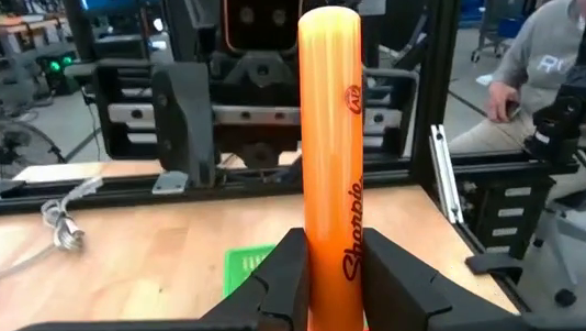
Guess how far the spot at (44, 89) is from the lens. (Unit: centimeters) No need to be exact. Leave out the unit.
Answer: 434
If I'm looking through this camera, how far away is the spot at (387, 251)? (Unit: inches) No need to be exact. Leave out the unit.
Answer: 3
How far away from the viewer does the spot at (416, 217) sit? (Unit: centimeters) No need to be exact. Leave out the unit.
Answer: 51
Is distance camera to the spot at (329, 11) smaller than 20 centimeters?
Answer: Yes
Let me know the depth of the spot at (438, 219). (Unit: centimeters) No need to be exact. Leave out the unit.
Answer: 51
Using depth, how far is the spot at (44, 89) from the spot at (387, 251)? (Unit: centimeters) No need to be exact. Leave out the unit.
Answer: 532
